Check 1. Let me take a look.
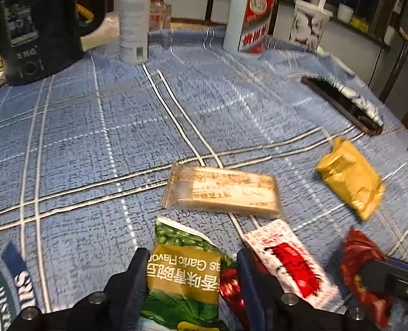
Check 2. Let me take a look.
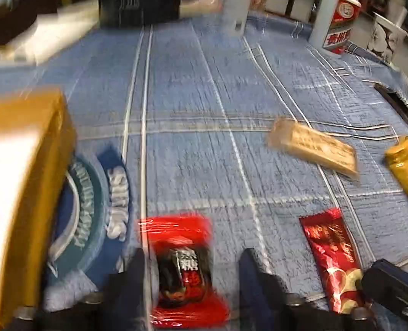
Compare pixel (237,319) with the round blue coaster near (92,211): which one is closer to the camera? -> pixel (237,319)
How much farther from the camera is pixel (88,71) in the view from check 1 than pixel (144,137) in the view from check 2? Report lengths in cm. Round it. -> 13
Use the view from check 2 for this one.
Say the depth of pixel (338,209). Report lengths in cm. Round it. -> 14
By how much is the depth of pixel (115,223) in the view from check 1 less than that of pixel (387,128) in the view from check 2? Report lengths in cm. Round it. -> 8
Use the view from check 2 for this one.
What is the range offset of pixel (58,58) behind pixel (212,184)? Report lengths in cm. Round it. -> 12
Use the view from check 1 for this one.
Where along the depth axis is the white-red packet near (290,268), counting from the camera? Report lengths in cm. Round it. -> 13
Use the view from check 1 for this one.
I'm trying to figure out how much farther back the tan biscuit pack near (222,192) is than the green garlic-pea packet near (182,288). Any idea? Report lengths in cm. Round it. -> 7
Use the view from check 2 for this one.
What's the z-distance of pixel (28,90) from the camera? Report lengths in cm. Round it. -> 22
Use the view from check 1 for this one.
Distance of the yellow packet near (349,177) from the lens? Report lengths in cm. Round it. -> 18
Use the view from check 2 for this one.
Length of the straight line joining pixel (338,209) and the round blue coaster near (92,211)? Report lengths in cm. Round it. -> 17
